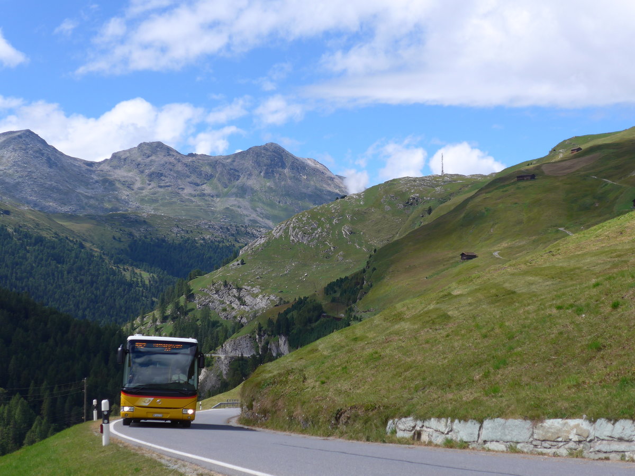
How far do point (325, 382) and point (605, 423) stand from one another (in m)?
23.2

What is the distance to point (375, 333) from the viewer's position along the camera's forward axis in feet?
169

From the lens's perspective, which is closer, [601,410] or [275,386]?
[601,410]

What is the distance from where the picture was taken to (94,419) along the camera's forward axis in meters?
49.8

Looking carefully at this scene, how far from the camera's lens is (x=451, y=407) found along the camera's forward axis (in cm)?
2378

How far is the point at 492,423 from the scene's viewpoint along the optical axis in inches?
821

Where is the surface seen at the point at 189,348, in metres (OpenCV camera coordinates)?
(-8.37, 7.26, 37.06)

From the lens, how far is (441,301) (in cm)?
5388

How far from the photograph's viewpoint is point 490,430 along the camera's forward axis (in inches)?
819

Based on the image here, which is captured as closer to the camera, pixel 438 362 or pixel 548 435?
pixel 548 435

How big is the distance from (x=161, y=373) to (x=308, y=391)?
9670 mm

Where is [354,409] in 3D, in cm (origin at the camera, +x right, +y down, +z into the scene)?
(197, 918, 3034)

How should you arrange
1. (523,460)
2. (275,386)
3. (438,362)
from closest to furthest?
(523,460), (438,362), (275,386)

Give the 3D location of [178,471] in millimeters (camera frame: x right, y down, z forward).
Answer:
(-4358, 7303, 17688)

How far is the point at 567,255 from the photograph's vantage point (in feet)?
190

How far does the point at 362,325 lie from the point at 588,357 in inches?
1377

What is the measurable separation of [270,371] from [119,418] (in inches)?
543

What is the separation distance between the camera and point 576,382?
21.5 m

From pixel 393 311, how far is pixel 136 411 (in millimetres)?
30582

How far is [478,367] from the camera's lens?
28141 mm

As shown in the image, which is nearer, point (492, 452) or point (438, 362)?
point (492, 452)

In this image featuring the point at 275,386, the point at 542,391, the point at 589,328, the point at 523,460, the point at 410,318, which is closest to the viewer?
the point at 523,460

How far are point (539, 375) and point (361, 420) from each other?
938 centimetres
